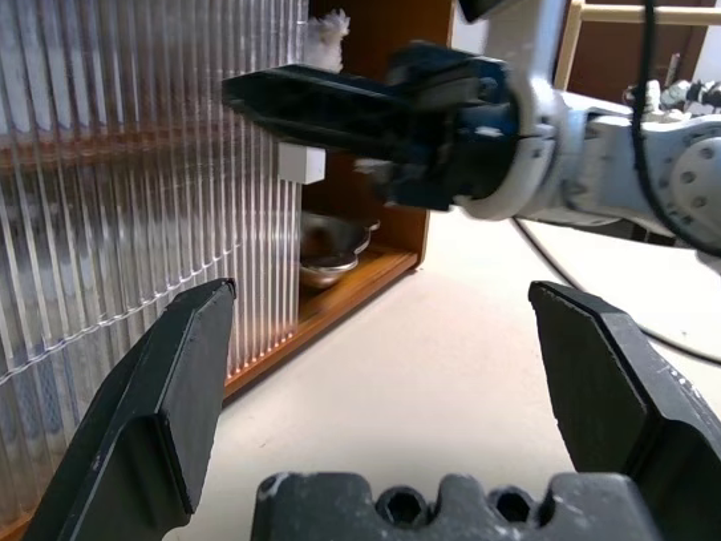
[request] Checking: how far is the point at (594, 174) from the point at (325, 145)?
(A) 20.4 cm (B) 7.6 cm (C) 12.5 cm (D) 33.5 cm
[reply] C
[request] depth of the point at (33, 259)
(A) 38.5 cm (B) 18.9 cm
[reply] B
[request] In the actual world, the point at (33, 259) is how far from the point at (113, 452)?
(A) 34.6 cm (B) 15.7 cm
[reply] B
